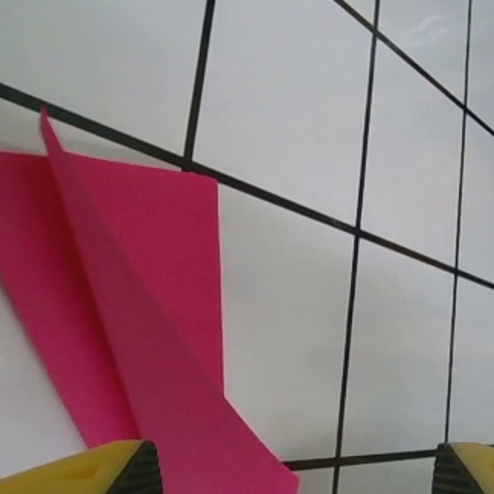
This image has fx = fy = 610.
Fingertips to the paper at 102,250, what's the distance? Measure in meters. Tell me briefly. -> Right now, the paper at 102,250 is 0.098 m from the gripper tips.
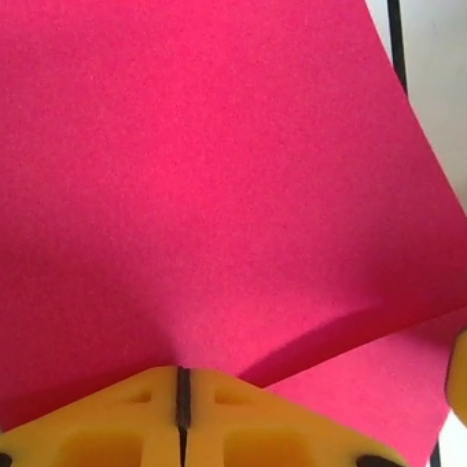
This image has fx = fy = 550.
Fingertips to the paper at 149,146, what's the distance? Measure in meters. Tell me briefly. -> Right now, the paper at 149,146 is 0.043 m from the gripper tips.
